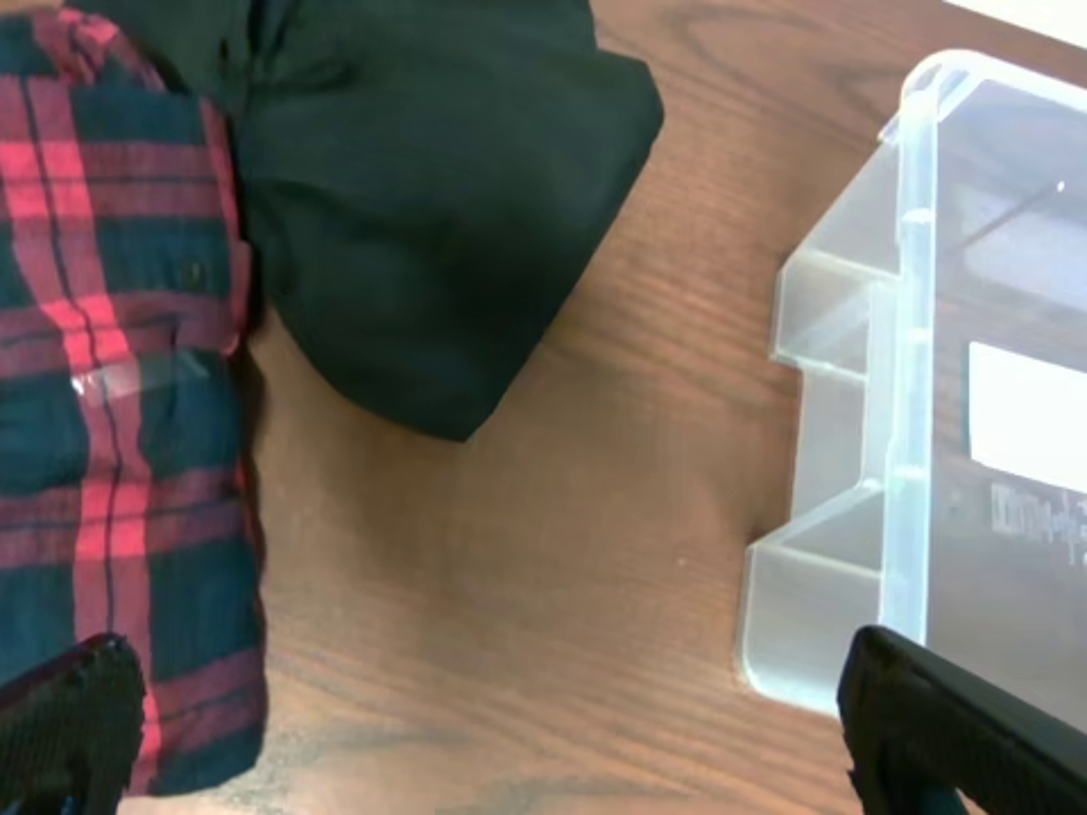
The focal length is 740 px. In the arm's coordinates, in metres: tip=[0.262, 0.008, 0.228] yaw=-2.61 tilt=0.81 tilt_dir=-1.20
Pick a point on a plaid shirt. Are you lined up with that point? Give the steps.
Plaid shirt: pixel (1, 261)
Going straight down, the gripper lands at: (378, 669)
Gap right in the image ≈ -0.149 m
Gap up in the image ≈ 0.137 m
Image right, in the arm's axes = (cos(yaw), sin(yaw)) = (cos(-2.61), sin(-2.61)) = (-0.862, -0.507)
Image up, in the arm's axes = (-sin(yaw), cos(yaw)) = (0.507, -0.862)
Move = gap right × image right + gap up × image up = -0.149 × (-0.862, -0.507) + 0.137 × (0.507, -0.862) = (0.198, -0.043) m
Goal = tip + move = (0.262, 0.008) + (0.198, -0.043) = (0.460, -0.035) m
Distance to move = √(0.198² + (-0.043)²) = 0.203 m
Lined up (within 0.02 m)? 0.203 ≥ 0.02, so no
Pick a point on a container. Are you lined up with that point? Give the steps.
Container: pixel (986, 327)
Going straight down, the gripper lands at: (378, 669)
Gap right in the image ≈ 0.335 m
Gap up in the image ≈ 0.187 m
Image right, in the arm's axes = (cos(yaw), sin(yaw)) = (cos(-2.61), sin(-2.61)) = (-0.862, -0.507)
Image up, in the arm's axes = (-sin(yaw), cos(yaw)) = (0.507, -0.862)
Move = gap right × image right + gap up × image up = 0.335 × (-0.862, -0.507) + 0.187 × (0.507, -0.862) = (-0.194, -0.331) m
Goal = tip + move = (0.262, 0.008) + (-0.194, -0.331) = (0.068, -0.323) m
Distance to move = √((-0.194)² + (-0.331)²) = 0.384 m
Lined up (within 0.02 m)? 0.384 ≥ 0.02, so no
